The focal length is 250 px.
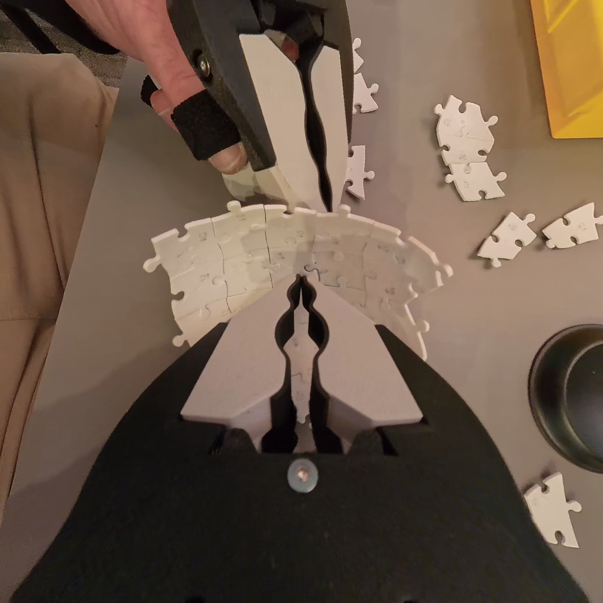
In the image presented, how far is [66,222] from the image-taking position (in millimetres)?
220

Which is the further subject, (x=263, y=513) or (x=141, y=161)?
(x=141, y=161)

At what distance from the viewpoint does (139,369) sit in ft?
0.530

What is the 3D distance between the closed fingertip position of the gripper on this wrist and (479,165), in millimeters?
150

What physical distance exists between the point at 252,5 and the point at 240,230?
0.081 m

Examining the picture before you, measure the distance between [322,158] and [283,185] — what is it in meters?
0.031

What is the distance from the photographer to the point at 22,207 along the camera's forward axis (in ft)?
0.665

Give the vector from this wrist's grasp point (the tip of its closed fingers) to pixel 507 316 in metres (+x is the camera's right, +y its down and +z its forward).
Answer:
(0.136, 0.025, 0.016)

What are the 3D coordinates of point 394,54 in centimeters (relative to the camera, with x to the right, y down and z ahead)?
(7.1, -18.7, 19.1)

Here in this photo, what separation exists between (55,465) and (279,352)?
179 mm

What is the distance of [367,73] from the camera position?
18.9cm

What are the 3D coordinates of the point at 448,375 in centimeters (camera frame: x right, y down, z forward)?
(9.5, 4.8, 16.4)

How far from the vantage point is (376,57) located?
191 mm

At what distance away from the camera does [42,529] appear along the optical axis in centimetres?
14.9

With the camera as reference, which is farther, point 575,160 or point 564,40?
point 575,160

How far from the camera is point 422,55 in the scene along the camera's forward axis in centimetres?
19.1

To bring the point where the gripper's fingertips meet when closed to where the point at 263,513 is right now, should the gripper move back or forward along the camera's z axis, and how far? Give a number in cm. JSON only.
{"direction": "back", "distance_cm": 10.8}

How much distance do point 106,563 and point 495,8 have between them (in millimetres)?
360

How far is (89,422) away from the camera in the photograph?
157 mm

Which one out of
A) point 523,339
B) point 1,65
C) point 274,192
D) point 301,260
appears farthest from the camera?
point 1,65

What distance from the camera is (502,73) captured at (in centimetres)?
19.0

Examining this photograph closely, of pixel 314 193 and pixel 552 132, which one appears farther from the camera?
pixel 552 132

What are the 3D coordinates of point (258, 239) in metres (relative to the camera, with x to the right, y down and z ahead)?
(-0.023, -0.033, 0.136)

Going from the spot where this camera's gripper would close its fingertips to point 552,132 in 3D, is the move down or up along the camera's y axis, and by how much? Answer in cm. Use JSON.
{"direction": "up", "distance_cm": 10.6}

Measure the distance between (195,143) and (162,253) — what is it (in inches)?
2.07

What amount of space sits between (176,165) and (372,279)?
15.7 cm

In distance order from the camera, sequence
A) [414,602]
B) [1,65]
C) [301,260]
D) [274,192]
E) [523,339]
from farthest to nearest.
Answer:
[1,65] > [523,339] > [301,260] > [274,192] > [414,602]
